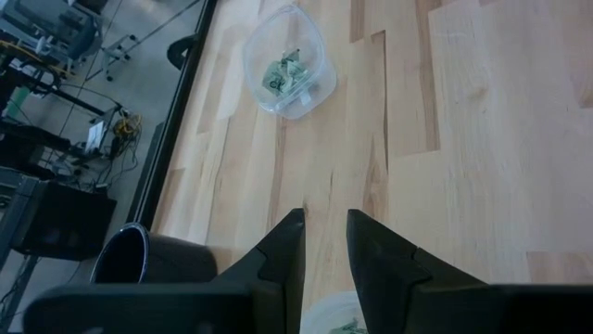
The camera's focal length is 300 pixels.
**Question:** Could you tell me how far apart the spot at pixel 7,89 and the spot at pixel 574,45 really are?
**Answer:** 331.4 cm

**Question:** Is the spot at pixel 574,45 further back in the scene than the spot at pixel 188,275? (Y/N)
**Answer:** N

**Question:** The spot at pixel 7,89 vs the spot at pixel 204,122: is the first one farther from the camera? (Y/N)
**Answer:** Y

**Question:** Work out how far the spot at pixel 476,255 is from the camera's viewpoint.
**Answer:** 20.0 cm

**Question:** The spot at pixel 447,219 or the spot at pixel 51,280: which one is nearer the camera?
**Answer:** The spot at pixel 447,219

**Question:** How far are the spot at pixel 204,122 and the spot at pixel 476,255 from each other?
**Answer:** 40.1 cm

